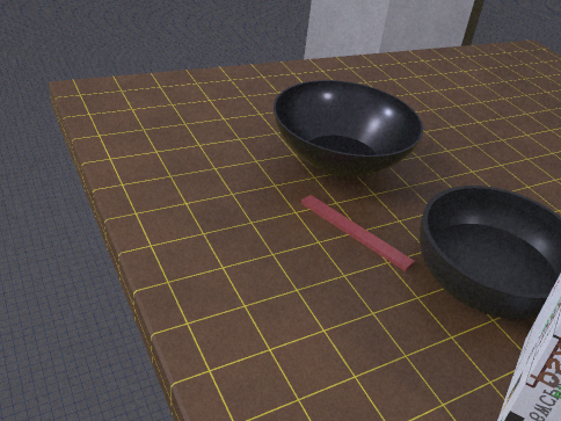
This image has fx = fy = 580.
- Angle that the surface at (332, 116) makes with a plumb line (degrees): 45
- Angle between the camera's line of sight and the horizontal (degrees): 38
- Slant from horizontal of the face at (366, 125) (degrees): 44
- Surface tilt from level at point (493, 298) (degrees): 85
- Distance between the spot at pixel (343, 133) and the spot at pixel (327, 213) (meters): 0.120
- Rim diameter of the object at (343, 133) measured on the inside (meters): 0.123
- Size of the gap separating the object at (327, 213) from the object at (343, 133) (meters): 0.024
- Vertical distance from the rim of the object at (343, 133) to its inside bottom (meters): 0.040
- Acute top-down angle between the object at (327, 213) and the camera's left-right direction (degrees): 44
